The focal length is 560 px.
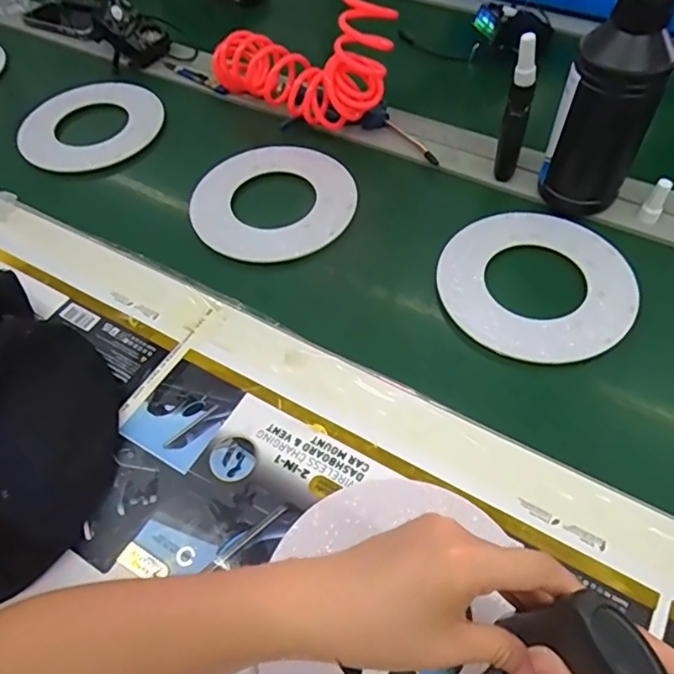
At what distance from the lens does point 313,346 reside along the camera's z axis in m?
0.553

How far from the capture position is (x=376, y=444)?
0.483 metres

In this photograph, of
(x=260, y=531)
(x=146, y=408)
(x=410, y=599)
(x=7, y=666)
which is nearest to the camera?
(x=410, y=599)

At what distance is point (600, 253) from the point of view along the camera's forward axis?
589mm

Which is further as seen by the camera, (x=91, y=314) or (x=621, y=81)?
(x=91, y=314)

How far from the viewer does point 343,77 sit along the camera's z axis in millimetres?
687

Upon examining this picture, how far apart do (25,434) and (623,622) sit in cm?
42.8

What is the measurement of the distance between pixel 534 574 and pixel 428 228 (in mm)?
508

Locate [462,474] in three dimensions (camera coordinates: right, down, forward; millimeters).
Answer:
(104, 113, 462)

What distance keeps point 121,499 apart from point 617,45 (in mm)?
589

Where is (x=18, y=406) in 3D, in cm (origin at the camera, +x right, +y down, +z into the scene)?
(-26.3, 5.7, 46.2)

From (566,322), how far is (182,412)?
0.375 m

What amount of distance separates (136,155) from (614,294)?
615mm

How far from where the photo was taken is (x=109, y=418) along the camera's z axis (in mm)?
503

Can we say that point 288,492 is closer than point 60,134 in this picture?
Yes

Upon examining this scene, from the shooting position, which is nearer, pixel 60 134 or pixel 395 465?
pixel 395 465

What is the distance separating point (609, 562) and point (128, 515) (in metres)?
0.379

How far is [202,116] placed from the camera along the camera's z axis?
0.834m

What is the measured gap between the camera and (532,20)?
81.5 cm

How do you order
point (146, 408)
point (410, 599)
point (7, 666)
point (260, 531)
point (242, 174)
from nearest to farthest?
point (410, 599) → point (7, 666) → point (260, 531) → point (146, 408) → point (242, 174)

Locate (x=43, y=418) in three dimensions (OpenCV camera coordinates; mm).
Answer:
(-245, 68, 467)

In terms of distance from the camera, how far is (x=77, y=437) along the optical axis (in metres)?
0.478

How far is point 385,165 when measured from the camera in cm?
69.1
